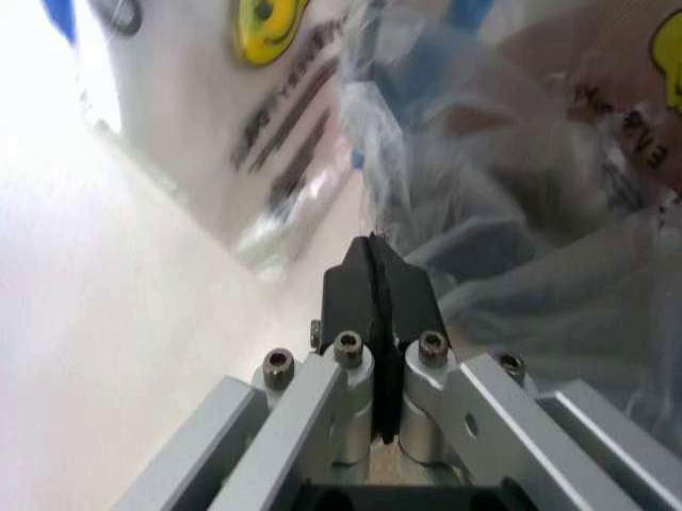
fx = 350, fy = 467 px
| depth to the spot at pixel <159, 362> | 37.7 centimeters |
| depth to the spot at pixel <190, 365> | 40.2 centimeters |
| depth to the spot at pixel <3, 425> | 30.7 centimeters |
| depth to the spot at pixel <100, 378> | 34.5 centimeters |
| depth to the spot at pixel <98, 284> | 31.3 centimeters |
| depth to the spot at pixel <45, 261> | 28.2 centimeters |
